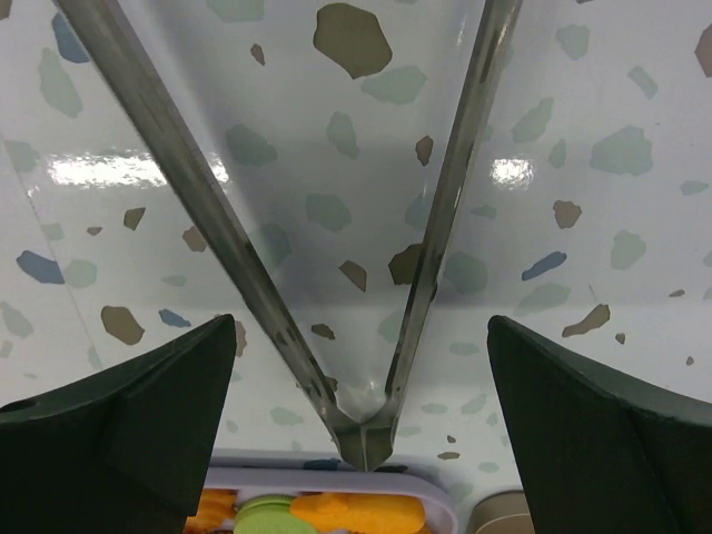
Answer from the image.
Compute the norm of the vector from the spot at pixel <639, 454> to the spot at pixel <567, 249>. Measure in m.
0.091
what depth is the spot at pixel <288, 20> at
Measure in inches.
4.4
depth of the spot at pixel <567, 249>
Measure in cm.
14.8
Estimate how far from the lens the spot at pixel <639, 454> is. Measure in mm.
69
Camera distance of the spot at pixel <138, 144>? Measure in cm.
12.8
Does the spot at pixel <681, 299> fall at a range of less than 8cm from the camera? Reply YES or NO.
NO.
